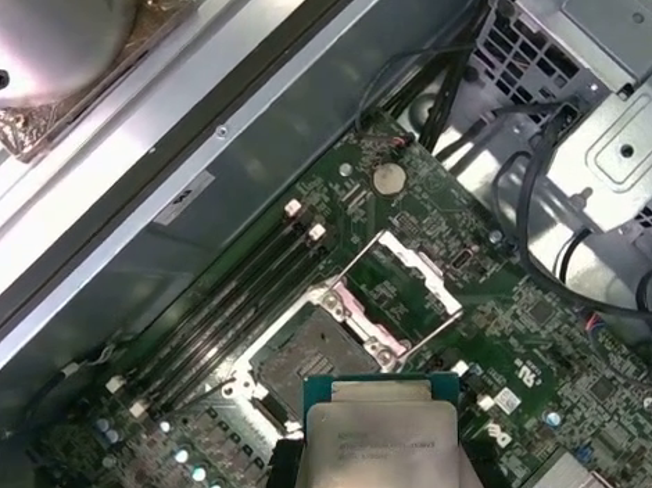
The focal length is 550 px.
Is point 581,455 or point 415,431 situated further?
point 581,455

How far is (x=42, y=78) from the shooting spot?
1.156ft

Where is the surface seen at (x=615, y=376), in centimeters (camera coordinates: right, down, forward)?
(17.4, 8.0, 32.1)

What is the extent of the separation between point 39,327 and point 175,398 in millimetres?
154

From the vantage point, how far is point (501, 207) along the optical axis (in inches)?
13.57

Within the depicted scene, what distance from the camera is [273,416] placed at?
330 mm

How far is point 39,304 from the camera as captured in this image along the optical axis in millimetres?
195

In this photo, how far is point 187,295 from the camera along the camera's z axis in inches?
13.43

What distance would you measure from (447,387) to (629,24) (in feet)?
0.682

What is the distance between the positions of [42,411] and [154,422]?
0.060 metres

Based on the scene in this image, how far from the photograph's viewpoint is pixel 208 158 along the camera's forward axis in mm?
196

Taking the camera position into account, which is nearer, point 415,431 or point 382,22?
point 415,431

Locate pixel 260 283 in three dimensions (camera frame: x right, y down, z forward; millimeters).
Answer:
(-40, 24, 338)

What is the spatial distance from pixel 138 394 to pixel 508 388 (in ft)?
0.721

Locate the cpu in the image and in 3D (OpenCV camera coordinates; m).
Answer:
[380,466], at (0.015, 0.063, 0.154)

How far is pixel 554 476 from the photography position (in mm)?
310

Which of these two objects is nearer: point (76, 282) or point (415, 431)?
point (415, 431)

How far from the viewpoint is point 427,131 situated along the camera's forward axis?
35.1cm
